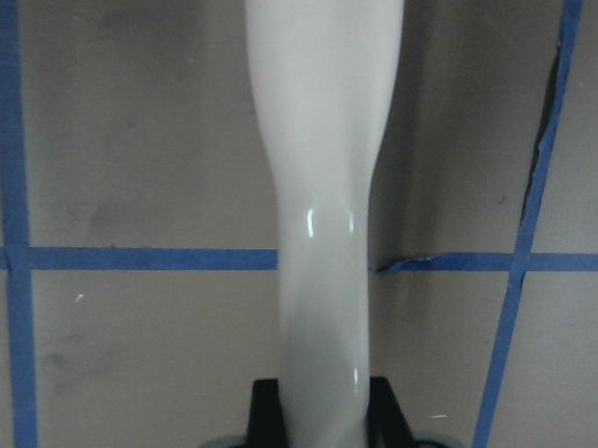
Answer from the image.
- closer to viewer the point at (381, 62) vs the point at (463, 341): the point at (381, 62)
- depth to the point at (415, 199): 25.2 centimetres
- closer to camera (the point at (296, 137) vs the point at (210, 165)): the point at (296, 137)
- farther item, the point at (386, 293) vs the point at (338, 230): the point at (386, 293)
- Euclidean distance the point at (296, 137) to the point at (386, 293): 14.7 centimetres
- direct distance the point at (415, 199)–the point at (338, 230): 12.3 centimetres
